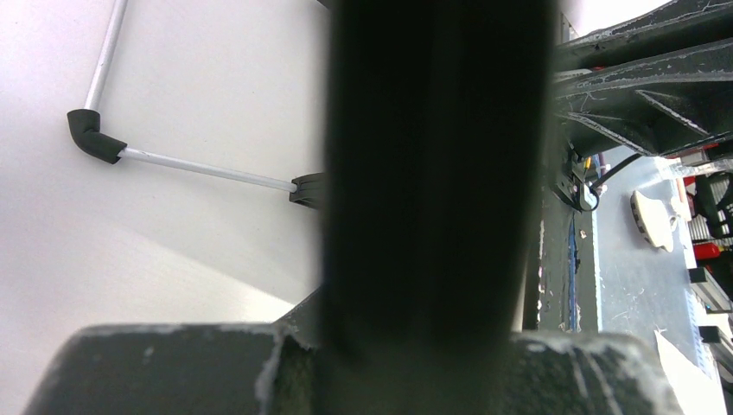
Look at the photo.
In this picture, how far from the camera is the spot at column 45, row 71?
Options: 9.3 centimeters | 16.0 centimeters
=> 16.0 centimeters
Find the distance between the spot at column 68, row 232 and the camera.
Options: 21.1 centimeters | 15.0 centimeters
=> 15.0 centimeters
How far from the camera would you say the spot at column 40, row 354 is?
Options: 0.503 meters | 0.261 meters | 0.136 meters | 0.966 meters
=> 0.136 meters
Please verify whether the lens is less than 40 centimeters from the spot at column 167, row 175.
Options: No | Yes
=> Yes
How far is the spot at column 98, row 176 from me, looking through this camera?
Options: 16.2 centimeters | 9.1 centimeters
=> 16.2 centimeters
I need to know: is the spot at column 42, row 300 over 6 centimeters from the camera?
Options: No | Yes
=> Yes
